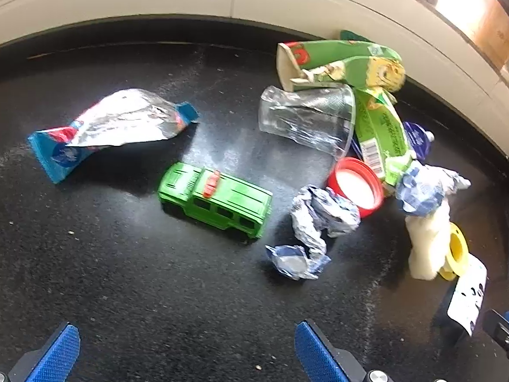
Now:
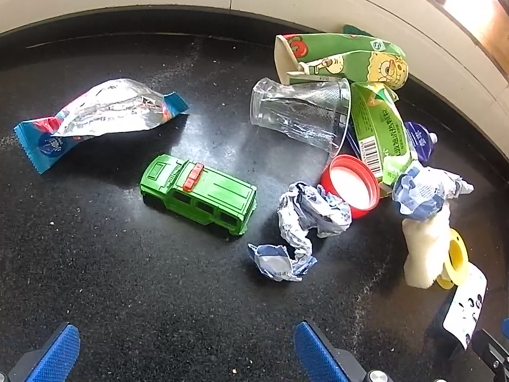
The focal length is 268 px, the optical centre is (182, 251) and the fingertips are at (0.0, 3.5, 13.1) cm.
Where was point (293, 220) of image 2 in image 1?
[307, 221]
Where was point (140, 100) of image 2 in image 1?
[152, 109]
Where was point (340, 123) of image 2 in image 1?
[344, 129]
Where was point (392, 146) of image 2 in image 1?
[393, 147]
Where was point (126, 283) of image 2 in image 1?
[150, 288]
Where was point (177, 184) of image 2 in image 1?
[197, 191]
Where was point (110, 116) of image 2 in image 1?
[123, 126]
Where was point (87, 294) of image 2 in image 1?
[111, 301]
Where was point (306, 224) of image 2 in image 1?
[318, 225]
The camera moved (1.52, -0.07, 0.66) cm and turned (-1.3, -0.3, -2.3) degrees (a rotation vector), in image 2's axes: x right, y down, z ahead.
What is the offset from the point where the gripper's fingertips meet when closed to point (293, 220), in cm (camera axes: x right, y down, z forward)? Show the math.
Match in image 1: (307, 221)
Lens distortion: too large to triangulate
Depth by eye ≈ 15.0 cm
Right of the camera ≈ 6.6 cm
Down from the camera ≈ -1.9 cm
Offset = (right, down, depth) − fingertips = (6.6, -1.9, 15.0) − (0.0, 3.5, 13.1) = (6.6, -5.4, 1.9) cm
Between the fingers? no
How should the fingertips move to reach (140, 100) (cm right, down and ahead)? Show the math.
Match in image 1: (152, 109)
Lens distortion: too large to triangulate
Depth by eye ≈ 17.4 cm
Right of the camera ≈ -3.1 cm
Down from the camera ≈ -11.2 cm
Offset = (right, down, depth) − fingertips = (-3.1, -11.2, 17.4) − (0.0, 3.5, 13.1) = (-3.1, -14.7, 4.3) cm
Between the fingers? no
